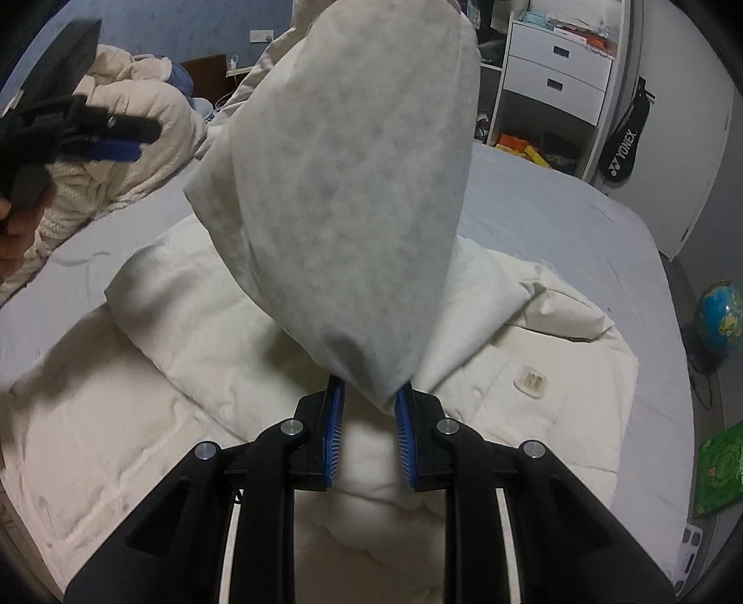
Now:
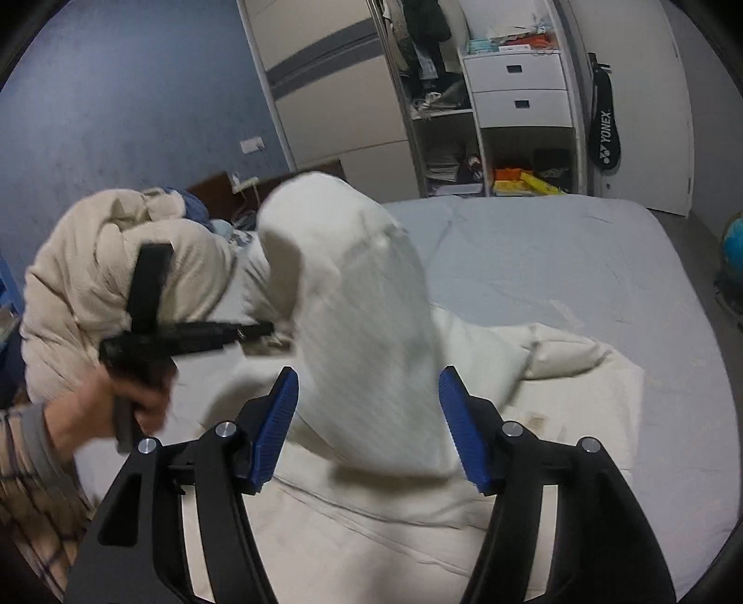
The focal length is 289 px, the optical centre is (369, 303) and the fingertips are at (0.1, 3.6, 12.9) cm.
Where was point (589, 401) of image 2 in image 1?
[586, 376]
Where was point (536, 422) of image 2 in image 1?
[534, 380]
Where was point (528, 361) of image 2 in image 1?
[525, 306]
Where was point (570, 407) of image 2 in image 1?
[567, 376]
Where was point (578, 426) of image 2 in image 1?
[574, 401]
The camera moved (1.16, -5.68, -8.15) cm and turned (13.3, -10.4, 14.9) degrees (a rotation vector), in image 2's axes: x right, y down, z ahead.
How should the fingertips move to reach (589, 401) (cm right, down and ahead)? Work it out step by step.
Same point in image 1: (586, 376)
Lens distortion: significant, but it mostly cancels in the depth
Corrected for the turn = (586, 376) rotated by (-13.3, 10.4, -14.9) degrees = (730, 389)
Parallax in x = 730 − 589 = 141 px
Pixels from centre = 730 − 369 = 361 px
Depth = (focal length × move right − pixels from centre × move ahead) / parallax = (289 × 1.16 − 361 × (-8.15)) / 141 = (335.24 − (-2942.15)) / 141 = 3277.39 / 141 = 23.2 cm
Right of the camera ≈ 24.0 cm
Down from the camera ≈ 10.7 cm
Offset = (right, down, depth) − fingertips = (24.0, 10.7, 23.2) − (0.1, 3.6, 12.9) = (23.9, 7.1, 10.3) cm
Would the fingertips close on that exact spot? no
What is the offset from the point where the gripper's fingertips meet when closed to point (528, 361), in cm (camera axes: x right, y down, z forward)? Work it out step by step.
Same point in image 1: (525, 306)
Lens distortion: significant, but it mostly cancels in the depth
Corrected for the turn = (525, 306) rotated by (-13.3, 10.4, -14.9) degrees = (607, 324)
Parallax in x = 607 − 528 = 79 px
Pixels from centre = 607 − 369 = 238 px
Depth = (focal length × move right − pixels from centre × move ahead) / parallax = (289 × 1.16 − 238 × (-8.15)) / 79 = (335.24 − (-1939.7)) / 79 = 2274.94 / 79 = 28.8 cm
Right of the camera ≈ 18.1 cm
Down from the camera ≈ 6.6 cm
Offset = (right, down, depth) − fingertips = (18.1, 6.6, 28.8) − (0.1, 3.6, 12.9) = (18.0, 3.0, 15.9) cm
Would the fingertips close on that exact spot? no
